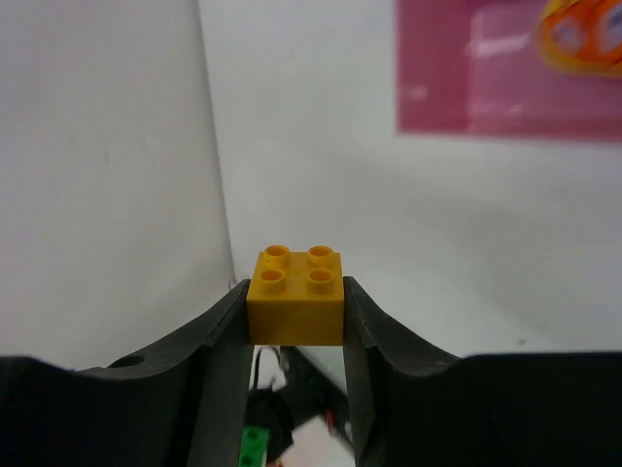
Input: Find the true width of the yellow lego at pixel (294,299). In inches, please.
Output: 1.2in, roughly.
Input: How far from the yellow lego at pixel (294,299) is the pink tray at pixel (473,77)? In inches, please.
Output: I'd say 7.4in.
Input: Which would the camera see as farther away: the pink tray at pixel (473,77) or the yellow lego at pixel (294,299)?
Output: That would be the pink tray.
